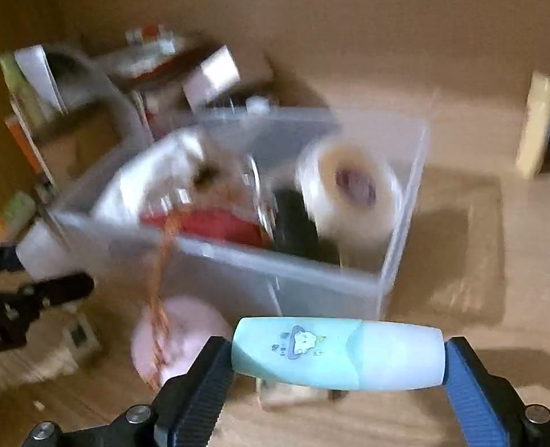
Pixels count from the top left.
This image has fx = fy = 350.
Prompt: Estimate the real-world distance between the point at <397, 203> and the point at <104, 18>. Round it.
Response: about 48 centimetres

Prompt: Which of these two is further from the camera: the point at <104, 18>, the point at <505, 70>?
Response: the point at <104, 18>

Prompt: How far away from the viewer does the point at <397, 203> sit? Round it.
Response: about 20 centimetres

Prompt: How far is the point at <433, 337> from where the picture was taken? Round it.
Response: about 10 centimetres

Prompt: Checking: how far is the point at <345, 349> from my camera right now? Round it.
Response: about 10 centimetres

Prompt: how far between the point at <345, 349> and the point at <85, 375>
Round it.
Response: about 21 centimetres

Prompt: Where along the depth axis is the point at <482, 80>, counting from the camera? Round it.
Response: about 29 centimetres

